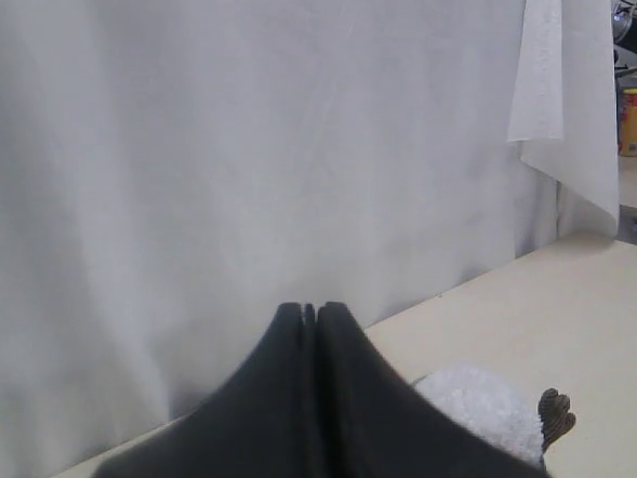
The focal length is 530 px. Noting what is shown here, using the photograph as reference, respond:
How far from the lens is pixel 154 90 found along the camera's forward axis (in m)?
0.554

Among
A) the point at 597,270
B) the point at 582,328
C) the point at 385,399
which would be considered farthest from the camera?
the point at 597,270

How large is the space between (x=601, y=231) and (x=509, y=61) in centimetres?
43.2

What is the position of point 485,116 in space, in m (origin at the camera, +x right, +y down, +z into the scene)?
(0.263, -0.194, 0.840)

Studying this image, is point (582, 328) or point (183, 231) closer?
point (183, 231)

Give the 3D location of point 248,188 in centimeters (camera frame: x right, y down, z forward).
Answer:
(-8.6, -6.2, 64.9)

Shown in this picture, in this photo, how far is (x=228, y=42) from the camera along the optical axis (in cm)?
57.8

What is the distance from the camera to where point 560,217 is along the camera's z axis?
104.6cm

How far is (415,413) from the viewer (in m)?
0.073

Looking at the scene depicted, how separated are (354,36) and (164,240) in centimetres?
34.1

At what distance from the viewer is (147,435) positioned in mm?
664

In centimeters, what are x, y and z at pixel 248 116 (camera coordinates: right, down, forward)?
(-8.2, -14.4, 61.9)

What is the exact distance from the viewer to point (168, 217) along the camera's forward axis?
60.6 cm

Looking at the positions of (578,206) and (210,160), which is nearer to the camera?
(210,160)

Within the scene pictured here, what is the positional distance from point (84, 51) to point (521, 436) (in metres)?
0.505

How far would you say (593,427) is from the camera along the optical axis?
602mm

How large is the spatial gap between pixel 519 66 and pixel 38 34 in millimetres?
666

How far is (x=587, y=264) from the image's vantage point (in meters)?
0.958

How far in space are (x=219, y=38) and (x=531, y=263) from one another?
0.695 metres

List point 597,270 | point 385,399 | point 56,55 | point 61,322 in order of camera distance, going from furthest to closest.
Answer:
point 597,270, point 61,322, point 56,55, point 385,399

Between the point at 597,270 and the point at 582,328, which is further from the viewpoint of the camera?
the point at 597,270

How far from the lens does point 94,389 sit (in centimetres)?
61.9

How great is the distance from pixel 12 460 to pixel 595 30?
0.954m
